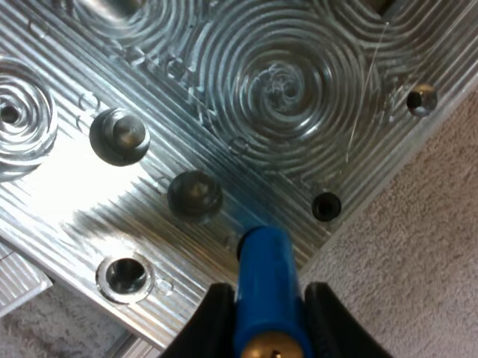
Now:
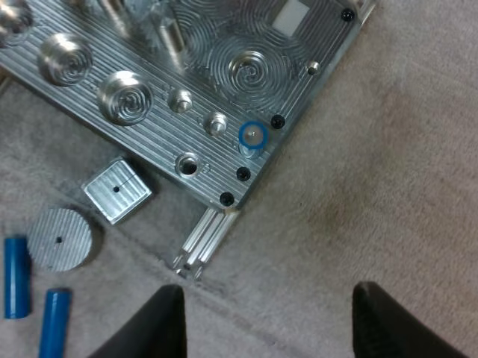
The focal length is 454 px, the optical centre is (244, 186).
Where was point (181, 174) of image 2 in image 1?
[109, 294]
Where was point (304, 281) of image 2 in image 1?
out of view
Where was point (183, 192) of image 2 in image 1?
hidden
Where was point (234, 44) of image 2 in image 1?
[261, 18]
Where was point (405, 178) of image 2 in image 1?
out of view
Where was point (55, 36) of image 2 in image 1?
out of view
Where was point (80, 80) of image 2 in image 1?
out of view
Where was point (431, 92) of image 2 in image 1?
out of view
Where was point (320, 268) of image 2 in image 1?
out of view
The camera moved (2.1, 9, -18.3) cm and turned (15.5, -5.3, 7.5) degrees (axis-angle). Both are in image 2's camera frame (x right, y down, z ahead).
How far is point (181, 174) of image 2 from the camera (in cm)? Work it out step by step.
Match in image 1: (109, 294)
Lens distortion: small
Without the rotation = (109, 294) rotated by (-15.5, 5.3, -7.5) degrees = (166, 448)
Disparity in y = 448 - 174 = 274 px
Pixels from centre = 448 - 186 = 262 px
Depth = (focal length × move down - pixels from centre × move ahead) / disparity = (454 × 9 - 262 × (-18.3)) / 274 = (4086 - (-4794.6)) / 274 = 8880.6 / 274 = 32.4 cm
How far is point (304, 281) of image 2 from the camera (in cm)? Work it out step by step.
Match in image 1: out of view, so can't triangulate
Depth by eye ≈ 37.4 cm
